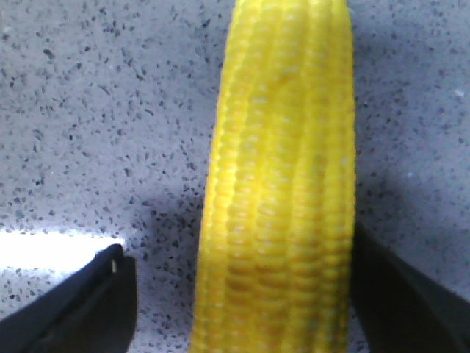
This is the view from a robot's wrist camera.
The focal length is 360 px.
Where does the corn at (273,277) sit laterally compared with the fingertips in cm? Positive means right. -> 0.8
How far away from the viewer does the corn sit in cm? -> 9.8
